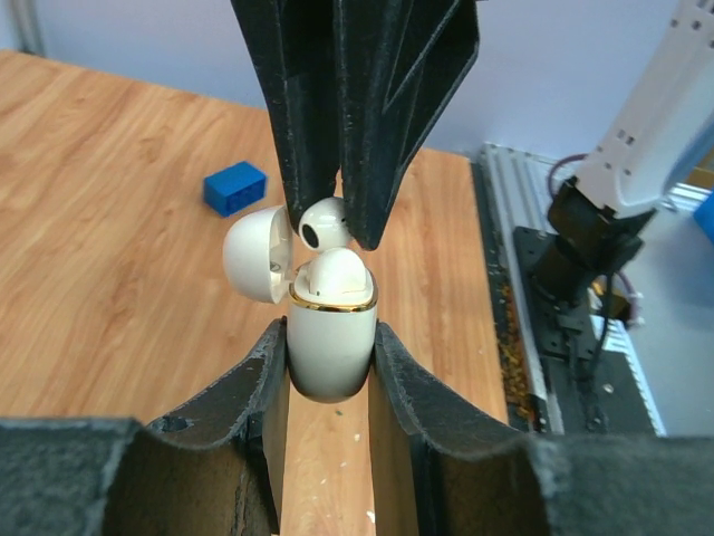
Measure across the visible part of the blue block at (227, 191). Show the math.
Physical size ≈ 7.4 cm
Opposite edges: (204, 202), (265, 175)
Size in pixels = sqrt((265 - 204)^2 + (202 - 175)^2) = 67 px
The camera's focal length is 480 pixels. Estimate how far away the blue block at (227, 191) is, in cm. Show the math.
Depth = focal length * physical size / size in pixels = 480 * 7.4 / 67 = 53.0 cm
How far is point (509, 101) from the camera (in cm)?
73.4
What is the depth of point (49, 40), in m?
0.73
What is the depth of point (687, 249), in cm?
68.8
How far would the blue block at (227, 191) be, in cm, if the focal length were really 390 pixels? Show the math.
Depth = focal length * physical size / size in pixels = 390 * 7.4 / 67 = 43.1 cm
